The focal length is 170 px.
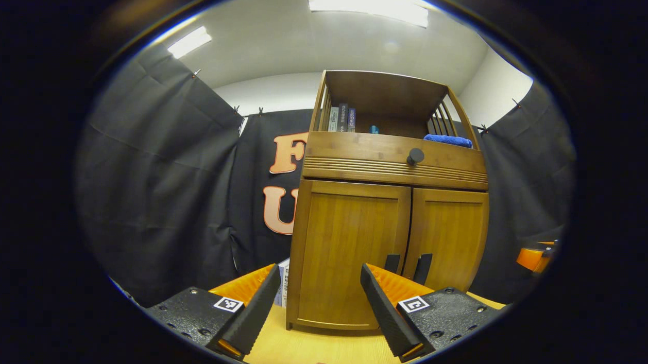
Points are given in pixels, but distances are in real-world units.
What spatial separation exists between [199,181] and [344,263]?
847 millimetres

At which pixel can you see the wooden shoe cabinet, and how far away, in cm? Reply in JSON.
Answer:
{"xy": [390, 224], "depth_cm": 33.2}

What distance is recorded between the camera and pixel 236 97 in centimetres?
173.5

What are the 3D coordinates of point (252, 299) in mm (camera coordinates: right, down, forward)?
(-47, 87, 73)

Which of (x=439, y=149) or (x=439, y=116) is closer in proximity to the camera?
(x=439, y=149)

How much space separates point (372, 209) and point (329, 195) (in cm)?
10.4

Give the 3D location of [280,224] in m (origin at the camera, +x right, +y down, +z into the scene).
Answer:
(-0.230, 0.253, 0.823)

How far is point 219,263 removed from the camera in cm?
69.2

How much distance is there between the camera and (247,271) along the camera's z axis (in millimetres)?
810

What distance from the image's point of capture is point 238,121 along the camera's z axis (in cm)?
105.2

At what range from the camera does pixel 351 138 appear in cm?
40.5

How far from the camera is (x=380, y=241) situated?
0.32 m

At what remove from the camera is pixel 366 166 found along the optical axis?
374 millimetres

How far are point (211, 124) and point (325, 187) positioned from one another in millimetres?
931

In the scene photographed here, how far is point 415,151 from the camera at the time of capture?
1.087 ft

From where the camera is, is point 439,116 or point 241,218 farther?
point 241,218

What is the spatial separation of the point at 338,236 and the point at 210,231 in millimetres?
780

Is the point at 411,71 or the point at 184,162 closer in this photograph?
the point at 184,162
